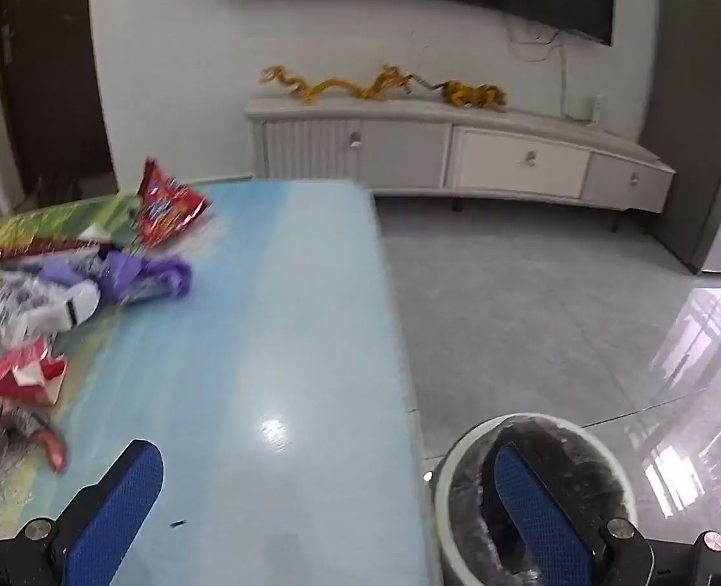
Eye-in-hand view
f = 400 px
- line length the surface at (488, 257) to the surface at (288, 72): 89.2 cm.
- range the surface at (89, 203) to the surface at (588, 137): 160.9 cm.
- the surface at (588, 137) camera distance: 129.3 cm.
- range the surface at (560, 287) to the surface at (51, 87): 260.8 cm.
